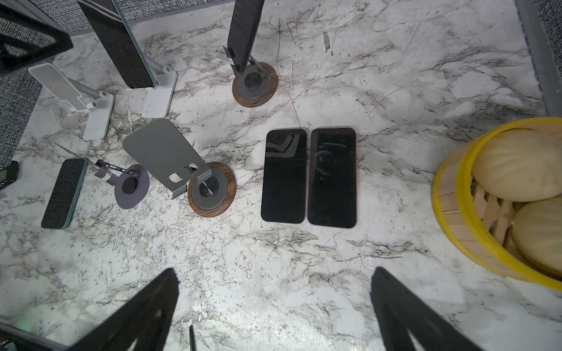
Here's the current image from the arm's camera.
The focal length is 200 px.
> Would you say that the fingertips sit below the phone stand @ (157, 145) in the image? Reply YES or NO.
YES.
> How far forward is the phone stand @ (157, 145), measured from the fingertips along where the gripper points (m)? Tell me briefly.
Estimated 0.180 m.
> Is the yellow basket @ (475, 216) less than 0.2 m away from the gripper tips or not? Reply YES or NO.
NO
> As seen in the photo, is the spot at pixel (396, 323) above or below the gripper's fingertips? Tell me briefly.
The spot at pixel (396, 323) appears below the gripper's fingertips in the photo.
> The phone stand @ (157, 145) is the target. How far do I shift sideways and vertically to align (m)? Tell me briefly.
Roughly 0.154 m left and 0.000 m up.
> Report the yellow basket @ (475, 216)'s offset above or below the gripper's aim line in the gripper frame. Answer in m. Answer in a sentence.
The gripper should go 0.045 m down.
